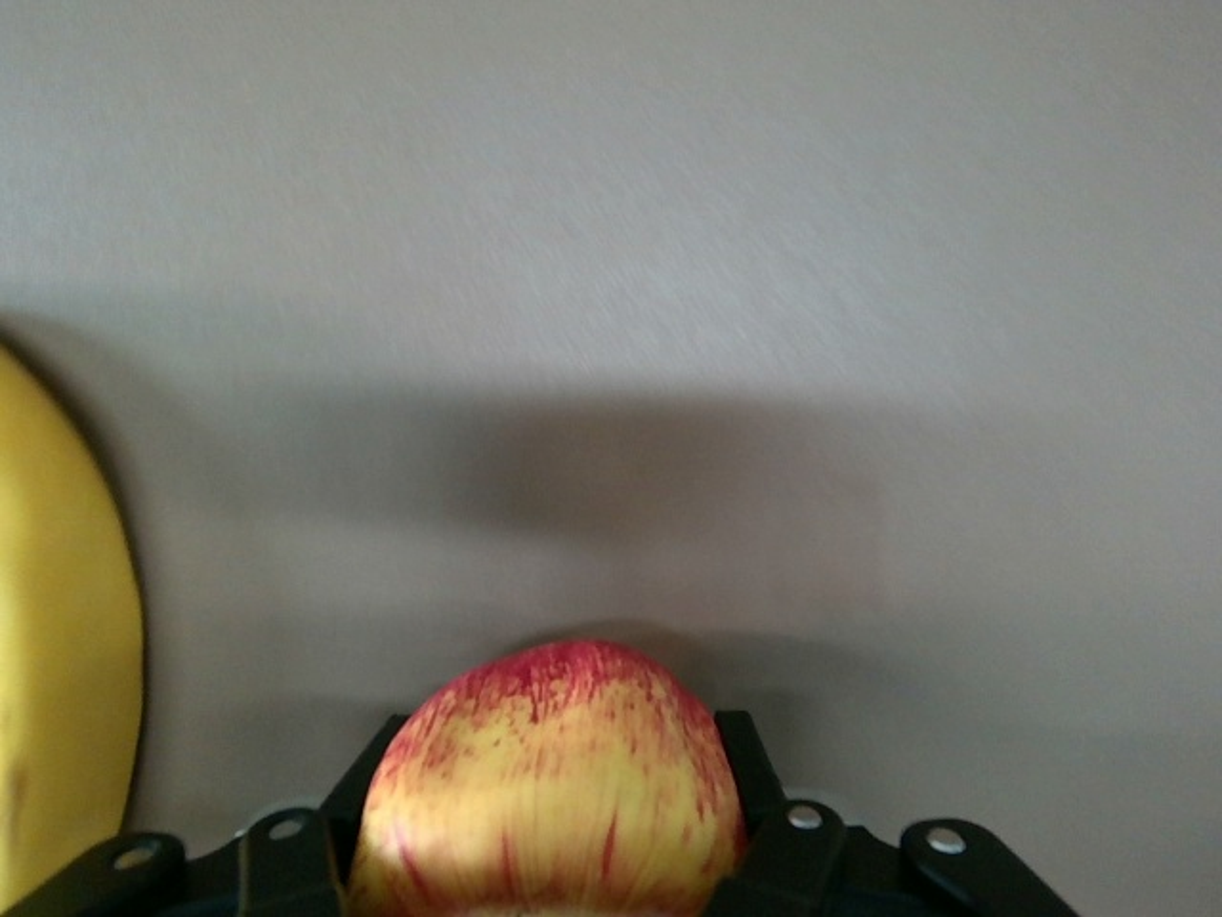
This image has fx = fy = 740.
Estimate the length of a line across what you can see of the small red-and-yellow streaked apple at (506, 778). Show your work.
Physical span ≈ 5.6 cm
Endpoints: (373, 778), (732, 778)
Span in pixels = 732 − 373 = 359 px
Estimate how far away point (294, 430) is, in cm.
16.4
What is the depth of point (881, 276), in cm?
15.3
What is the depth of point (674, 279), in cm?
15.5
